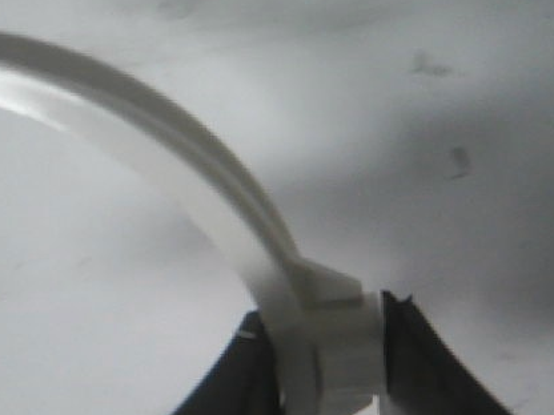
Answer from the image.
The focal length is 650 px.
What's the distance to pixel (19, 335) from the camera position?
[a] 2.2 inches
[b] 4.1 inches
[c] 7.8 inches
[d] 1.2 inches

c

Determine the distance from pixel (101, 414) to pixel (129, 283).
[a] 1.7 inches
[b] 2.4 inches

a

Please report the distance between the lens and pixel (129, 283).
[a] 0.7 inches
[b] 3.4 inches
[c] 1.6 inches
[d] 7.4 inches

d

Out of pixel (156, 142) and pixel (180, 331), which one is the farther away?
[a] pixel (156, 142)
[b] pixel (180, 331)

b

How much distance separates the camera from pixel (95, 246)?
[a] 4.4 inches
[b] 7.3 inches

b

